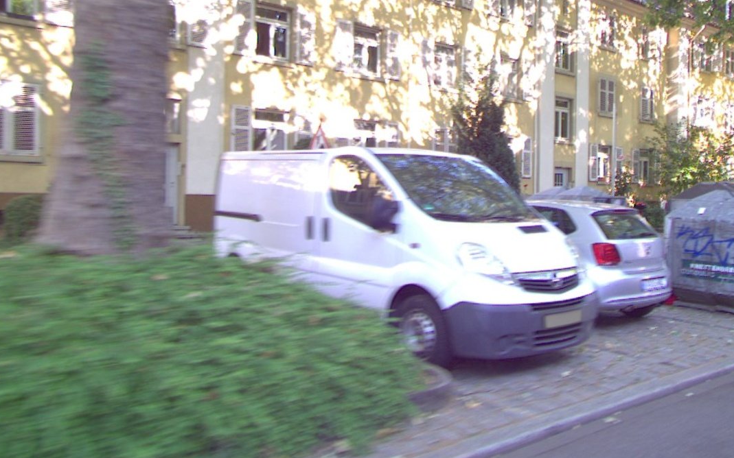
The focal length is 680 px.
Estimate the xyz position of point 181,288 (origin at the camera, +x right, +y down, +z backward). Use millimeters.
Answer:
(-1274, 394, -4773)

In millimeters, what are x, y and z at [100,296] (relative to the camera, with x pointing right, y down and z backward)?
(-1647, 400, -4319)

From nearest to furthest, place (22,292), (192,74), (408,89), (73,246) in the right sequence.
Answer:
(22,292) → (73,246) → (192,74) → (408,89)

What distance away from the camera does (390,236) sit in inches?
239

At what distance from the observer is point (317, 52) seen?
2022cm

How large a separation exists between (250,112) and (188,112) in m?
4.43

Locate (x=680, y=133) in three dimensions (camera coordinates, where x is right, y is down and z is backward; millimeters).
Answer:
(15436, -4536, -32772)

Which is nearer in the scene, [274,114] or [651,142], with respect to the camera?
[274,114]

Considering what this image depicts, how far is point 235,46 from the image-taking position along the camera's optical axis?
60.8 ft

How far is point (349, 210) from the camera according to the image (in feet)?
21.8

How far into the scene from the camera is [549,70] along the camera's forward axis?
2681 centimetres

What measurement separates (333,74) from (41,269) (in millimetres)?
16753

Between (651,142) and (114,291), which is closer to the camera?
(114,291)

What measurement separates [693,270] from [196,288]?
285 inches

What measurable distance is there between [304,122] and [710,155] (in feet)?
63.5

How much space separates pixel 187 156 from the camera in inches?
698

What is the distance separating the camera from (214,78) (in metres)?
18.1

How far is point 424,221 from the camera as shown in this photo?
5.83 metres

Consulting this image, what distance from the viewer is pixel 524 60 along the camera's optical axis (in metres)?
26.0

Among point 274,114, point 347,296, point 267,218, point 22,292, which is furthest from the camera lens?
point 274,114

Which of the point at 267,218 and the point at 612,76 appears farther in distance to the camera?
the point at 612,76

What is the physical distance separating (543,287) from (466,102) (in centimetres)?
1624

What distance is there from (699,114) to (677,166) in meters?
6.53
